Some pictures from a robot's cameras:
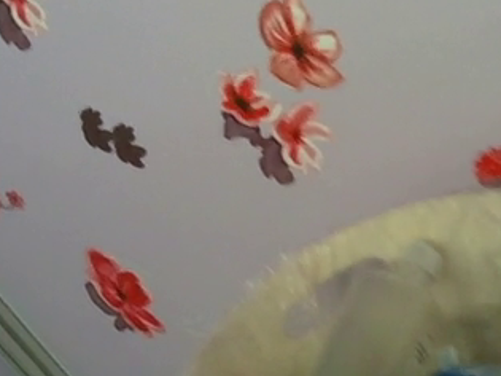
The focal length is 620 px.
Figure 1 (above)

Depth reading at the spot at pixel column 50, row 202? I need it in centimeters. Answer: The camera is 64.0 cm from the spot at pixel column 50, row 202.
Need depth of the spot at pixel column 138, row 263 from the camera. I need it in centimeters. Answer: Roughly 63.4 cm.
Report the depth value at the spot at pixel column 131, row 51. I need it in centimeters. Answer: About 49.7 cm.
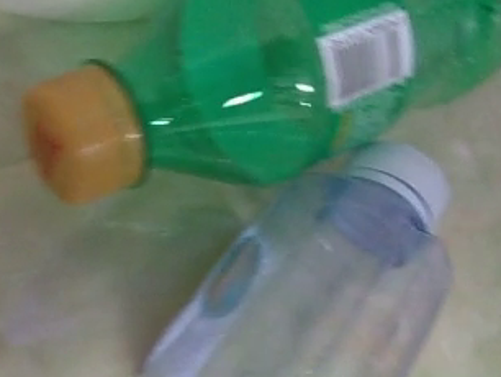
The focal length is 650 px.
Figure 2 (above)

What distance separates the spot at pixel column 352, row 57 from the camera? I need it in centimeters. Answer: Somewhere near 16.2 cm.
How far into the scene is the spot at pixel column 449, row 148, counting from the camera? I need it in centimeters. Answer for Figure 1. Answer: It's about 41.9 cm away.
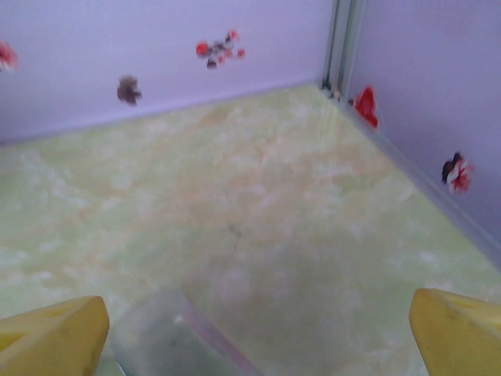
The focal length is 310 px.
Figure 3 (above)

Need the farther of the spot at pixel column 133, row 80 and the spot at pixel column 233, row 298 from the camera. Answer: I think the spot at pixel column 133, row 80.
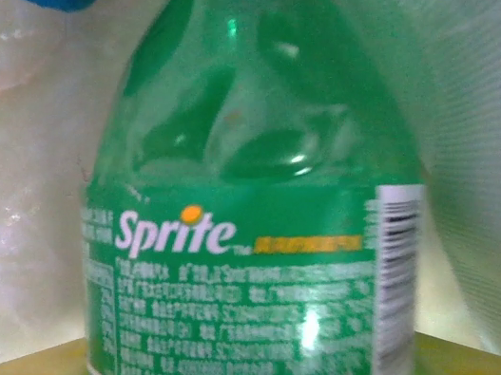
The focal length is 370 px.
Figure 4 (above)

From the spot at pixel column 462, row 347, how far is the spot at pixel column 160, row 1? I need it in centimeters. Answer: Straight line: 10.5 cm.
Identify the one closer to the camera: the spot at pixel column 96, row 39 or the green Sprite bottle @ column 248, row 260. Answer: The green Sprite bottle @ column 248, row 260 sits closer.
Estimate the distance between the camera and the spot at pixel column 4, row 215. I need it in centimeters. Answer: 9.6 cm from the camera.
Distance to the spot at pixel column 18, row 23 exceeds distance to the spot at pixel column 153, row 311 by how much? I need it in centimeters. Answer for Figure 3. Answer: 11.1 cm more distance.
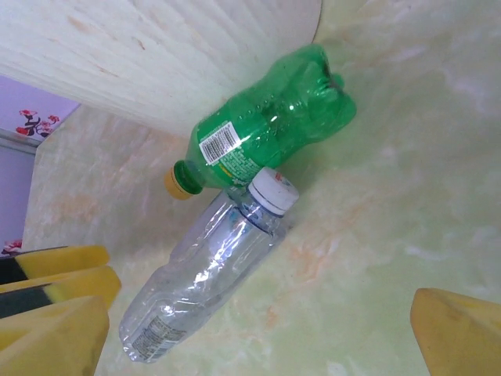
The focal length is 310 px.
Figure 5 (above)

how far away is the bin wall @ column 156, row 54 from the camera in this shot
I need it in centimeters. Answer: The camera is 18.3 cm from the bin wall @ column 156, row 54.
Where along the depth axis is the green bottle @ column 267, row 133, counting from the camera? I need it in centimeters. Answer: 19.7 cm from the camera.
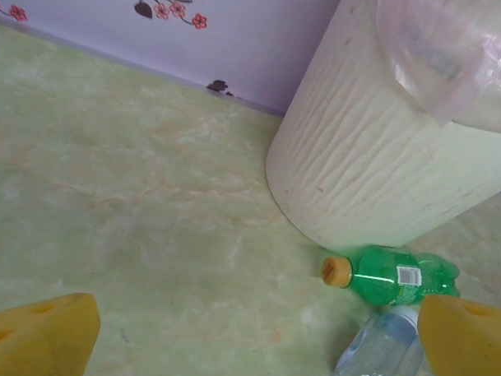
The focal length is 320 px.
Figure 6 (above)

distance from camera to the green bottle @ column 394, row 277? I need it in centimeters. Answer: That's 31.7 cm.
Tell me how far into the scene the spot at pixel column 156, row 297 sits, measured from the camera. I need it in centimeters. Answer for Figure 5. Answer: It's about 22.3 cm away.
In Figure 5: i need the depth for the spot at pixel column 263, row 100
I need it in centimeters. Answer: The camera is 19.4 cm from the spot at pixel column 263, row 100.
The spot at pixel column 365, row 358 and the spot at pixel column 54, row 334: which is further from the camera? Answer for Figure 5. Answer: The spot at pixel column 365, row 358 is further.
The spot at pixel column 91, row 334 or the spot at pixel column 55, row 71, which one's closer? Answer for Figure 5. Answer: That's the spot at pixel column 91, row 334.
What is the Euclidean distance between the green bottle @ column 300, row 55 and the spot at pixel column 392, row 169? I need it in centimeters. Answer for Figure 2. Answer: Straight line: 4.5 cm.
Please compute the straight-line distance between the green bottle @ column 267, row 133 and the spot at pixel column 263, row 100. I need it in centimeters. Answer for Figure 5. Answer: Roughly 2.1 cm.
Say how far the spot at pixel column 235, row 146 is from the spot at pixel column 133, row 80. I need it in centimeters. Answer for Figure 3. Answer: Roughly 18.0 cm in a straight line.
